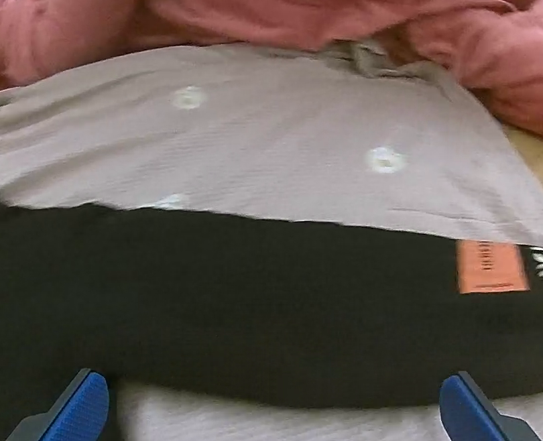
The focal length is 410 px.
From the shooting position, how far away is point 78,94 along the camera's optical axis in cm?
47.7

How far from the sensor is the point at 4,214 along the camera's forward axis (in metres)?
0.311

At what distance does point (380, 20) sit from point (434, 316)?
368 millimetres

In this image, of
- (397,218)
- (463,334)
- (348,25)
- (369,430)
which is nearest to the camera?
(369,430)

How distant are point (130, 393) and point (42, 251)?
0.476 feet

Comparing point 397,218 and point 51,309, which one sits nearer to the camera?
point 51,309

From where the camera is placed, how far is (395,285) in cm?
22.4

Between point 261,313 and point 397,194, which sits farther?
point 397,194

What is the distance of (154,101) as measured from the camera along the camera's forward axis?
451 millimetres

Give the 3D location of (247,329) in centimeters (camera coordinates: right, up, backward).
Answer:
(-1.2, -5.6, -20.6)

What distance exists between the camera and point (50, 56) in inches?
18.13

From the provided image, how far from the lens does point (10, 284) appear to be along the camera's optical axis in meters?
0.243

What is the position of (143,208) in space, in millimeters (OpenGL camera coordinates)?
(-98, 11, -306)

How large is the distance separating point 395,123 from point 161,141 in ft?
0.735

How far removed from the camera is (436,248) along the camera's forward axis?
9.61 inches

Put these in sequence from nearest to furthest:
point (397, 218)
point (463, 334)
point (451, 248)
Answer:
point (463, 334), point (451, 248), point (397, 218)

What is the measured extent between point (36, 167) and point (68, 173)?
4.3 cm

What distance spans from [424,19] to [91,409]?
1.599 feet

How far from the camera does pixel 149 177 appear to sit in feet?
1.122

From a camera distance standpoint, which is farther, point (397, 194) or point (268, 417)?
point (397, 194)

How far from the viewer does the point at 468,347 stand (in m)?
0.183

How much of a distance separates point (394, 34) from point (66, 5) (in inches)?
16.31

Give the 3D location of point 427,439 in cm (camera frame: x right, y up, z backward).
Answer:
(6.9, -9.5, -15.3)
